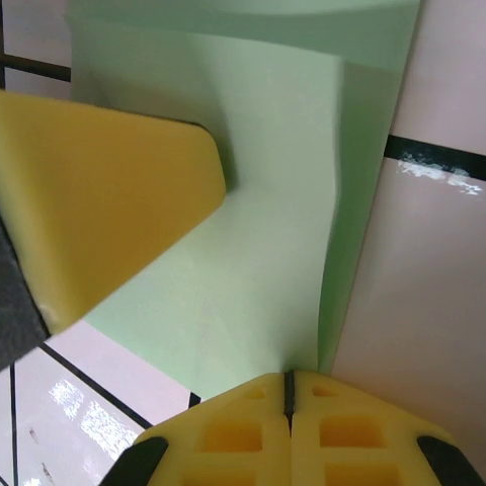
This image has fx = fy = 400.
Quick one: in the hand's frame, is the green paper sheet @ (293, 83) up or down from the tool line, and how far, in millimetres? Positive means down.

-66

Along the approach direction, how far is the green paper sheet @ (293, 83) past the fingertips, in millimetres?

17

